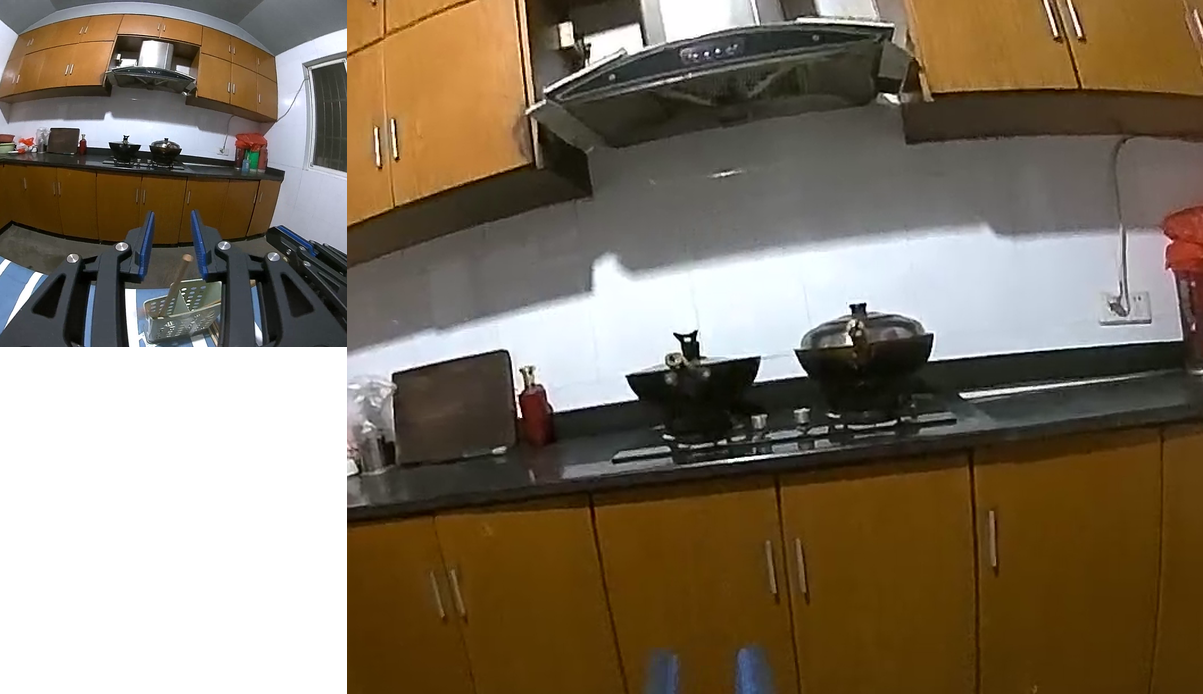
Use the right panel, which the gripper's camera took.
How much distance lies between the spot at pixel [394, 40] and the spot at pixel [978, 650], point to point?
1. 1.5 meters
2. 4.4 meters
3. 2.1 meters
4. 3.0 meters
3. 2.1 meters
distance from camera to the spot at pixel [1006, 460]?
1. 0.7 meters
2. 1.3 meters
2. 1.3 meters
How much distance separates the camera from the spot at pixel [394, 40]?
1. 2.4 meters
2. 1.6 meters
3. 3.6 meters
4. 1.1 meters
2. 1.6 meters
How much farther away does the spot at pixel [514, 126] sit than the spot at pixel [978, 650]?
1. 0.5 meters
2. 0.3 meters
2. 0.3 meters
Do you think the spot at pixel [912, 414] or the spot at pixel [575, 45] is closer to the camera?
1. the spot at pixel [912, 414]
2. the spot at pixel [575, 45]
1. the spot at pixel [912, 414]
